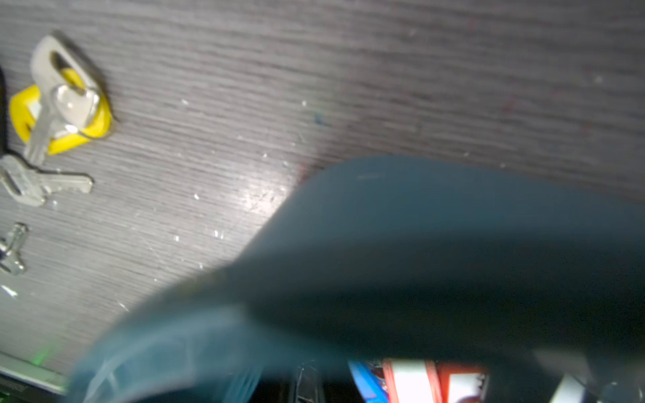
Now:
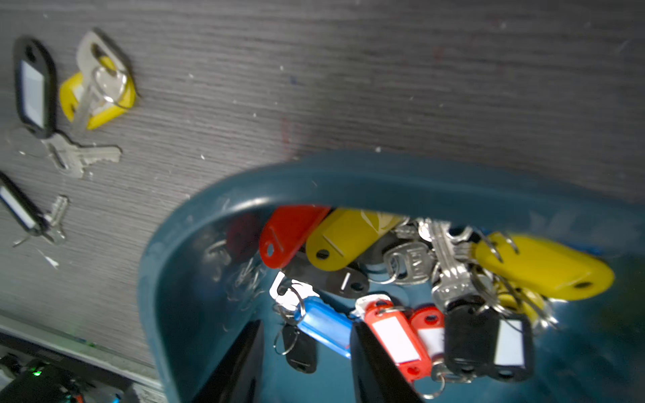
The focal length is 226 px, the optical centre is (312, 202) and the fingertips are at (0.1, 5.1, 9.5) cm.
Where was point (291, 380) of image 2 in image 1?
out of view
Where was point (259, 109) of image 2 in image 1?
[271, 149]
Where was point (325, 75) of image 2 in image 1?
[360, 117]
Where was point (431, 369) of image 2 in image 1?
out of view
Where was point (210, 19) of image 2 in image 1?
[212, 34]
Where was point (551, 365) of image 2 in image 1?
out of view
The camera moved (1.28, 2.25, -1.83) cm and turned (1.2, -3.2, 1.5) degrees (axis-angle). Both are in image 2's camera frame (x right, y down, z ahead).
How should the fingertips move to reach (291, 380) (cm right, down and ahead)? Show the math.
Same point in image 1: out of view, so can't triangulate
Depth by eye ≈ 16.1 cm
Right of the camera ≈ -1.5 cm
Down from the camera ≈ 11.8 cm
From the fingertips = (right, down, depth) - fingertips = (-1.5, 11.8, 16.1) - (0.1, 5.1, 9.5) = (-1.6, 6.7, 6.6) cm
Is that point where the fingertips would close? no
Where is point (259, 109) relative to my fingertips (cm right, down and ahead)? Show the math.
Same point in image 1: (271, 149)
Lens distortion: small
Without the rotation = (271, 149) rotated by (-1.2, 3.2, -1.5) degrees = (283, 155)
Shift in y = 155 - 109 = 46 px
Pixels from centre = 155 - 202 = -47 px
Depth = (focal length · move down - pixels from centre · move ahead) / shift = (226 · 2.25 - (-47) · (-1.83)) / 46 = (508.5 - 86.01) / 46 = 422.49 / 46 = 9.2 cm
Right of the camera ≈ -2.2 cm
Down from the camera ≈ -3.5 cm
From the fingertips = (right, down, depth) - fingertips = (-2.2, -3.5, 9.2) - (0.1, 5.1, 9.5) = (-2.3, -8.6, -0.3) cm
Is that point where the fingertips would close? no
